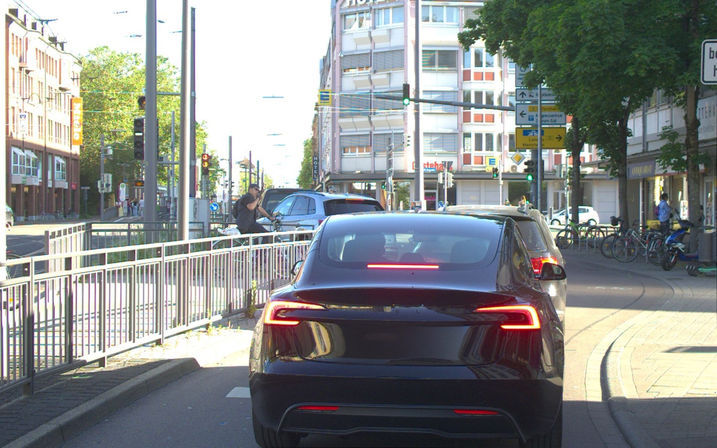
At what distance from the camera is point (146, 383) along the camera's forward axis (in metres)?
9.67

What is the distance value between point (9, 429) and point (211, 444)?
1238 millimetres

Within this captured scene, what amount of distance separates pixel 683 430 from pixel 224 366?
449 centimetres

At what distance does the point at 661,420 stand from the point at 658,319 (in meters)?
7.74

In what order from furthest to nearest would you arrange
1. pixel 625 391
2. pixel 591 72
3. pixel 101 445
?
pixel 591 72 → pixel 625 391 → pixel 101 445

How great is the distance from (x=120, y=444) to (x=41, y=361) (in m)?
1.30

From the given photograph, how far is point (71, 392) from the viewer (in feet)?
30.1

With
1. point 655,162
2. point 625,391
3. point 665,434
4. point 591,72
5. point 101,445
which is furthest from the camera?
point 655,162

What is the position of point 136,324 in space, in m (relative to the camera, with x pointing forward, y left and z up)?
(10.86, 1.87, -0.88)

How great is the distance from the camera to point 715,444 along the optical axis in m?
7.99

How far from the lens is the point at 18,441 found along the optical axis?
288 inches

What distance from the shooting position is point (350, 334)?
22.6ft

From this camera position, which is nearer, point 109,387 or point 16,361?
point 16,361

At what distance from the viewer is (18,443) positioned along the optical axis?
731 cm

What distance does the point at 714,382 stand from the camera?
10682 mm

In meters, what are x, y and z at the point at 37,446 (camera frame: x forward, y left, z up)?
(7.25, 1.80, -1.28)

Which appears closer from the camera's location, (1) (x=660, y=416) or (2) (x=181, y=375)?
(1) (x=660, y=416)

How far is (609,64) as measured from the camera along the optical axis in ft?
91.5

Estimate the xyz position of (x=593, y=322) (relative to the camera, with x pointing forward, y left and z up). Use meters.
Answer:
(14.87, -2.76, -1.19)

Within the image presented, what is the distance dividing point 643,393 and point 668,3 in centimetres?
1990

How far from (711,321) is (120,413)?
9544 millimetres

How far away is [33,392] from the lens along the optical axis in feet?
29.2
